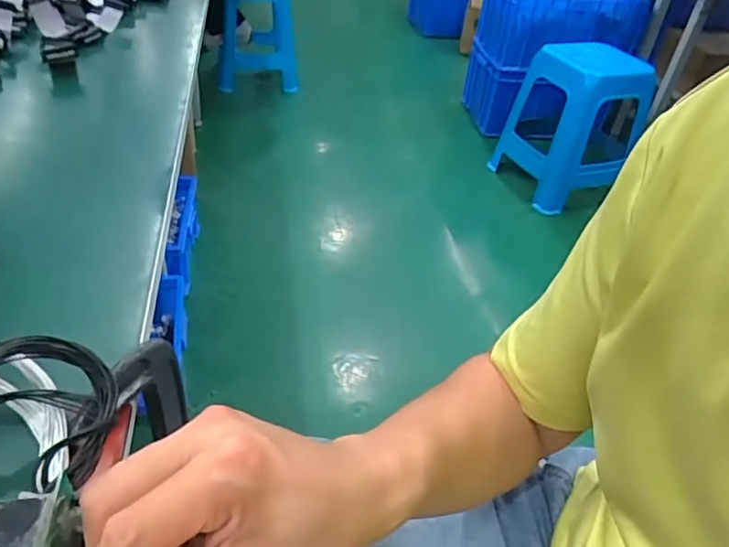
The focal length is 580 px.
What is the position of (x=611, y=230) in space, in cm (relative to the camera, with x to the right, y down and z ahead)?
(13.0, -2.3, 31.1)

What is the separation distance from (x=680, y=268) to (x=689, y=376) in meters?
0.048

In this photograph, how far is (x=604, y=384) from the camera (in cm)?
31.6

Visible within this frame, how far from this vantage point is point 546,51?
184.4 cm

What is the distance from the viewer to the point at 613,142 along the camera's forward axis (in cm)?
239.9

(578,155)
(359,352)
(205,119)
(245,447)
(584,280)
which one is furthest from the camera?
(205,119)

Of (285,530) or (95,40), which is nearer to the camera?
(285,530)

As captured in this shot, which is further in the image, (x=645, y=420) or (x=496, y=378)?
(x=496, y=378)

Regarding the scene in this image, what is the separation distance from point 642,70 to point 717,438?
1833 mm

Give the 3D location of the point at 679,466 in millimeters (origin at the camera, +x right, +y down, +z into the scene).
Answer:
(143, 88, 268)

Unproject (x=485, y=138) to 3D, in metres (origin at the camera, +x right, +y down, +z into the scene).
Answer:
(0.493, -0.553, 2.395)

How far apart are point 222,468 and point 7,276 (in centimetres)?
32.5

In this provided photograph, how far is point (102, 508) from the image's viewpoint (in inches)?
8.60

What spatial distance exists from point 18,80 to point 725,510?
2.878 feet

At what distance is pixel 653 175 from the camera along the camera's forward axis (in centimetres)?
28.2

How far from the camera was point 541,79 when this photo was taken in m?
1.929

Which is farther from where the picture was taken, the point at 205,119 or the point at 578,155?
the point at 205,119

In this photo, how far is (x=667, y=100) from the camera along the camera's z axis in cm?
206.5

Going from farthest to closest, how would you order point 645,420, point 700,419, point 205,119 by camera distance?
1. point 205,119
2. point 645,420
3. point 700,419

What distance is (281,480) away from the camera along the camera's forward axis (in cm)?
22.6

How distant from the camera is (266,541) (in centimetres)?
22.6

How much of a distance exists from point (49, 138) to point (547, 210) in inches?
66.42

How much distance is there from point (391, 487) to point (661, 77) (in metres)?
2.220
